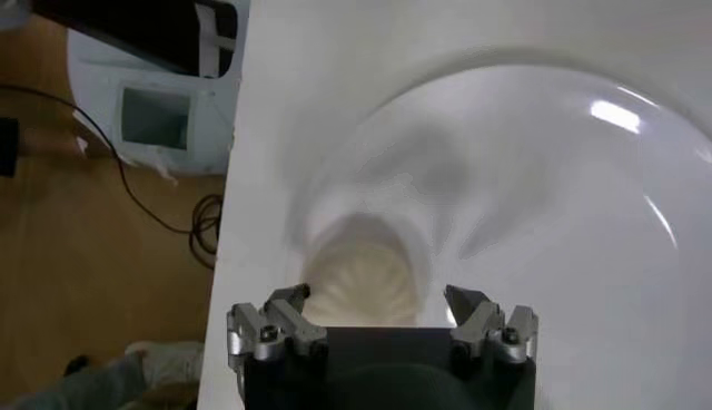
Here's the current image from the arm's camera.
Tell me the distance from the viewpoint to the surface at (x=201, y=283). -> 1.040 m
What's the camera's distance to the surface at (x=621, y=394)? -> 0.249 m
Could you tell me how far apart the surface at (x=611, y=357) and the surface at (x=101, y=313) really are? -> 1.266 m
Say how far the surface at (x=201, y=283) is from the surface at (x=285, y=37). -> 0.926 m
